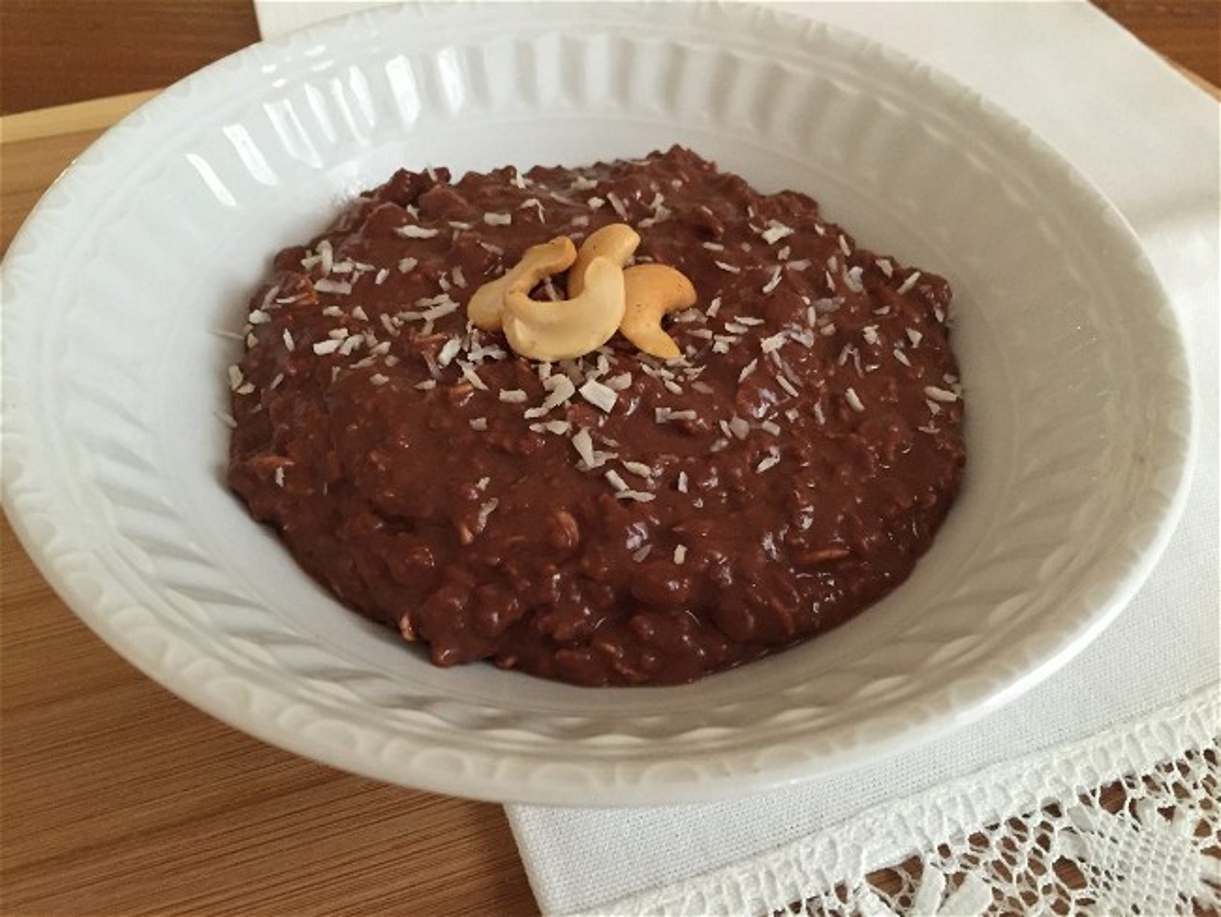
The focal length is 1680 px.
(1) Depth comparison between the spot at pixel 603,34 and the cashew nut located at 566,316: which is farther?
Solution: The spot at pixel 603,34.
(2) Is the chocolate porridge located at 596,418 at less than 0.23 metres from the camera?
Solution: No.
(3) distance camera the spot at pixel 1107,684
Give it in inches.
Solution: Around 12.7 inches.
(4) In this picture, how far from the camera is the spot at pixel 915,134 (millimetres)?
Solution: Around 376 millimetres.
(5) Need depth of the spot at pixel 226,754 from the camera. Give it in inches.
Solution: Around 12.0 inches.
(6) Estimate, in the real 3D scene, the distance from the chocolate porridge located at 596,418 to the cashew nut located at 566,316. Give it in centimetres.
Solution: Around 2.2 centimetres.
